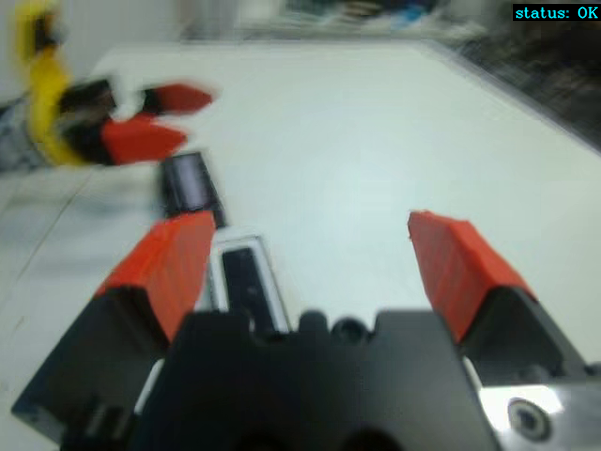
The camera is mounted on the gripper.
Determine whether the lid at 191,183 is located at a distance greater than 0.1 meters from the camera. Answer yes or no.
Yes.
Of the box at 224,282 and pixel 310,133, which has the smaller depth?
The box at 224,282.
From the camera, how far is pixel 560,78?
2.157 meters.
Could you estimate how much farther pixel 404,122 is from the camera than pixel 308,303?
0.253 meters.
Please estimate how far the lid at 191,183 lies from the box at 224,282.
0.116 meters.
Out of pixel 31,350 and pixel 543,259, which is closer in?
Pixel 31,350.
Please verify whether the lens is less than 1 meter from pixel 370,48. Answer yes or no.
Yes.
